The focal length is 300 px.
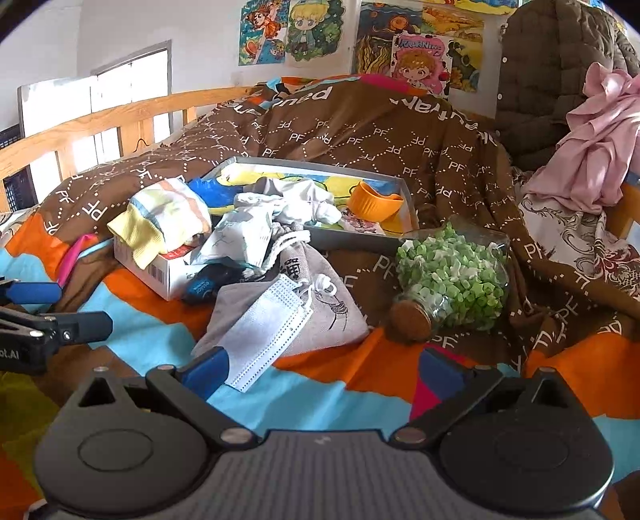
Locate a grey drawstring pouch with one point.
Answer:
[320,304]

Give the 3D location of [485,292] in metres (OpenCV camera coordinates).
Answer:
(0.163, 0.015, 0.269)

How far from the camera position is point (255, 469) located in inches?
1.80

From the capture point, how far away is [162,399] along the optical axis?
6.9cm

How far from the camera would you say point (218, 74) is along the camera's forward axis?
1.182 m

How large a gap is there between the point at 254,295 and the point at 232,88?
104.1 cm

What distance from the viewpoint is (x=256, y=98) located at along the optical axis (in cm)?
93.5

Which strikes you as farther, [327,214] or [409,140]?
[409,140]

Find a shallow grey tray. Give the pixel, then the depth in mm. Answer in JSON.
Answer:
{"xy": [408, 192], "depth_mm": 490}

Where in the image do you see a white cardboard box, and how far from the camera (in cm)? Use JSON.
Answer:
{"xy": [160, 272], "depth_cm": 26.1}

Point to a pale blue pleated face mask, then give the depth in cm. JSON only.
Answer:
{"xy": [268, 328], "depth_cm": 20.4}

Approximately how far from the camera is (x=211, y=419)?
61mm

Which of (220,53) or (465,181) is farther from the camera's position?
(220,53)

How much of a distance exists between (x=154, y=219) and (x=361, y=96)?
0.694 meters

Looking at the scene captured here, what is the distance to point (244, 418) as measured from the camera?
0.196 meters

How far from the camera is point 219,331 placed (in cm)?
20.4

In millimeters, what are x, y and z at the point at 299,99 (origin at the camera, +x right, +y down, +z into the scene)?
(-71, -531, 767)

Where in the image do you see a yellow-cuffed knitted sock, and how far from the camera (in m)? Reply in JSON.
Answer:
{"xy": [160, 224], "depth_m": 0.245}

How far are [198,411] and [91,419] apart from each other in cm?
2.9

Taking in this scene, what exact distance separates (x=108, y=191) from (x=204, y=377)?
400 mm

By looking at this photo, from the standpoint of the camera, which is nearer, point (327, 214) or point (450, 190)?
point (327, 214)

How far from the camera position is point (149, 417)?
55mm
